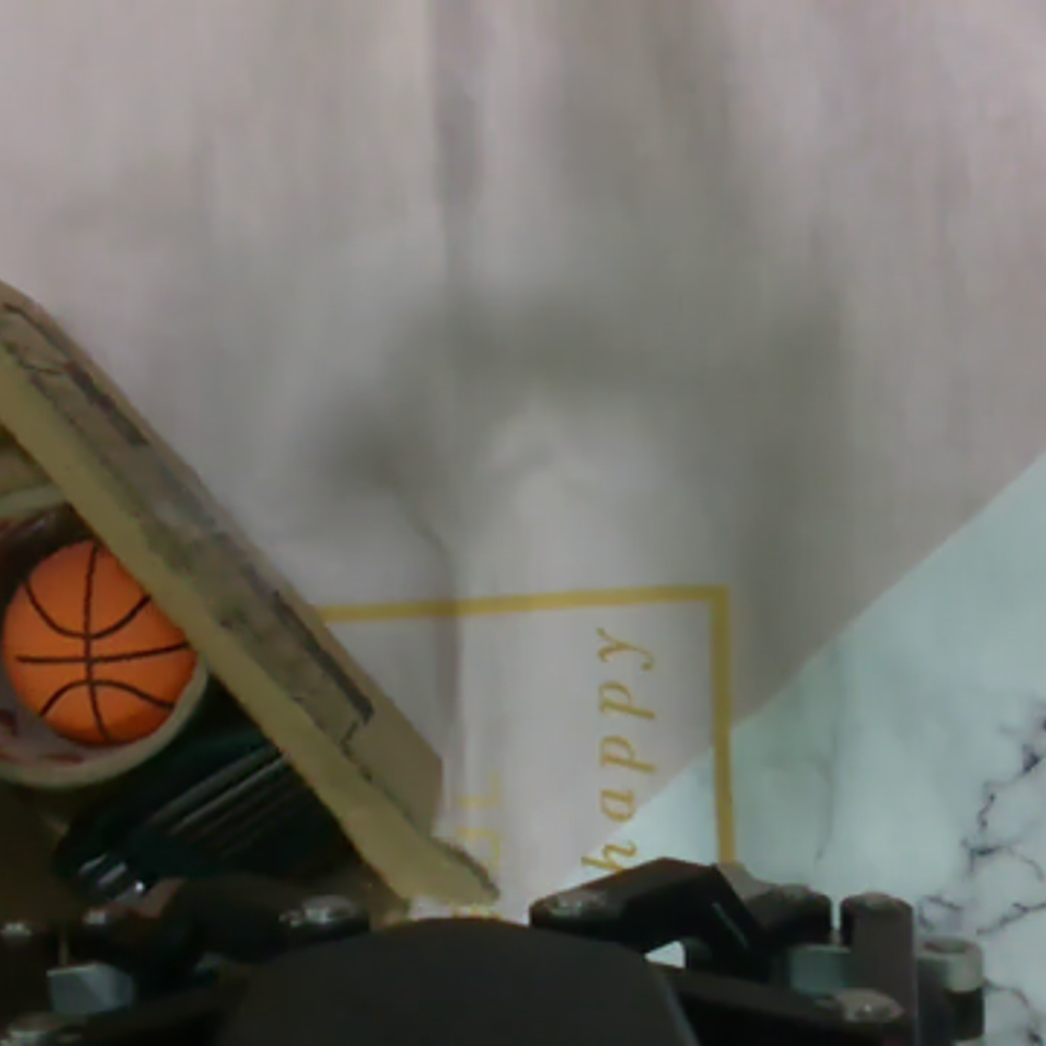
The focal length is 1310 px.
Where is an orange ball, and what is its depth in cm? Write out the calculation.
Location: (94, 649)
Opposite edges: (23, 584), (161, 722)
Apparent size = √((161 - 23)² + (722 - 584)²) = 195 px
Physical size ≈ 5.4 cm
Depth = focal length · physical size / apparent size = 1310 · 5.4 / 195 = 36.3 cm
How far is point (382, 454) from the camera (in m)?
0.418
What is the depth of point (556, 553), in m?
0.420
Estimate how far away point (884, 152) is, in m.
0.419
